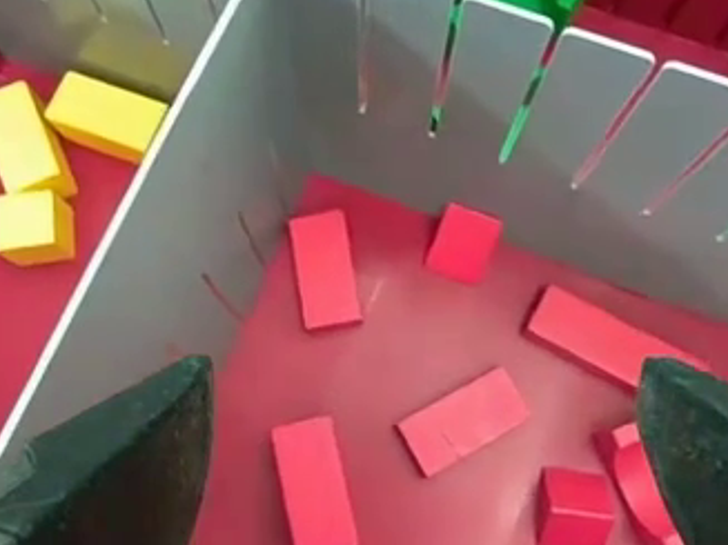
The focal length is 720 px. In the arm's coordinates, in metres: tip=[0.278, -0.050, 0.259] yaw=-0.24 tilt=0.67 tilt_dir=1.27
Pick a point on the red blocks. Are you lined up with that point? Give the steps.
Red blocks: at (466, 419)
Where the gripper would land, going straight down: (363, 467)
Offset right in the image ≈ 0.050 m
Offset up in the image ≈ 0.023 m
Image right, in the arm's axes = (cos(yaw), sin(yaw)) = (cos(-0.24), sin(-0.24)) = (0.971, -0.238)
Image up, in the arm's axes = (-sin(yaw), cos(yaw)) = (0.238, 0.971)
Move = offset right × image right + offset up × image up = 0.050 × (0.971, -0.238) + 0.023 × (0.238, 0.971) = (0.054, 0.010) m
New position = tip + move = (0.278, -0.050) + (0.054, 0.010) = (0.332, -0.040) m
Distance to move = √(0.054² + 0.010²) = 0.055 m
Lined up (within 0.02 m)? 0.055 ≥ 0.02, so no
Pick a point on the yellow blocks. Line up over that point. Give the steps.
Yellow blocks: at (105, 112)
Where the gripper would land, going straight down: (363, 467)
Offset right in the image ≈ -0.140 m
Offset up in the image ≈ 0.183 m
Image right, in the arm's axes = (cos(yaw), sin(yaw)) = (cos(-0.24), sin(-0.24)) = (0.971, -0.238)
Image up, in the arm's axes = (-sin(yaw), cos(yaw)) = (0.238, 0.971)
Move = offset right × image right + offset up × image up = -0.140 × (0.971, -0.238) + 0.183 × (0.238, 0.971) = (-0.092, 0.211) m
New position = tip + move = (0.278, -0.050) + (-0.092, 0.211) = (0.186, 0.161) m
Distance to move = √((-0.092)² + 0.211²) = 0.230 m
Lined up before moving (within 0.02 m)? 0.230 ≥ 0.02, so no
